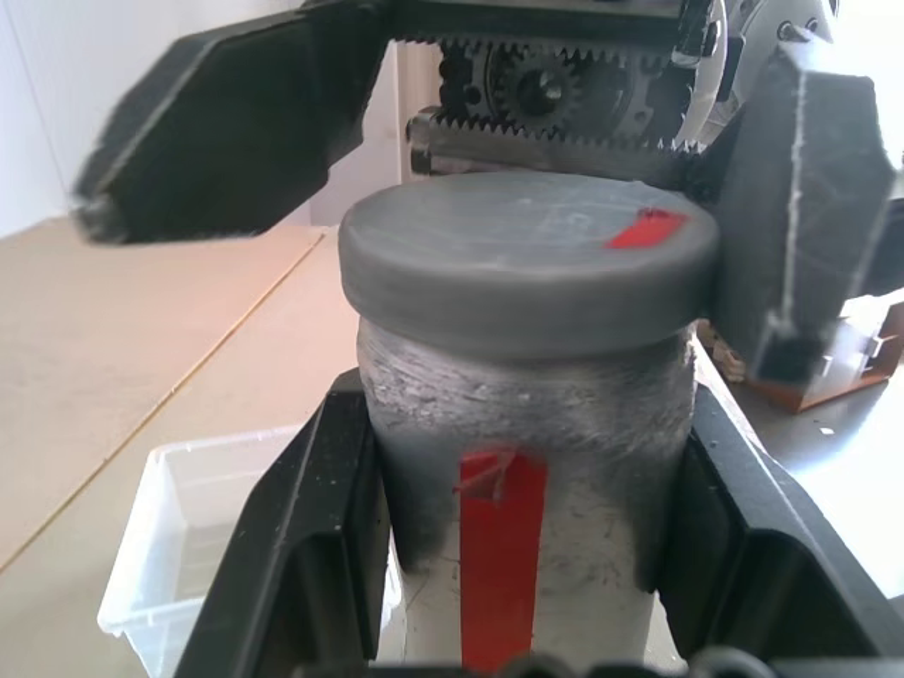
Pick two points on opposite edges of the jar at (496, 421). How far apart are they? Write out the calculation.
Real size ≈ 3.9 cm
Edge pixels: (372, 421), (690, 421)
Apparent size = 690 − 372 = 318 px
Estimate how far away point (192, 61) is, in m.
0.06
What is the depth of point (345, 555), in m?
0.06
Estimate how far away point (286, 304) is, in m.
0.51
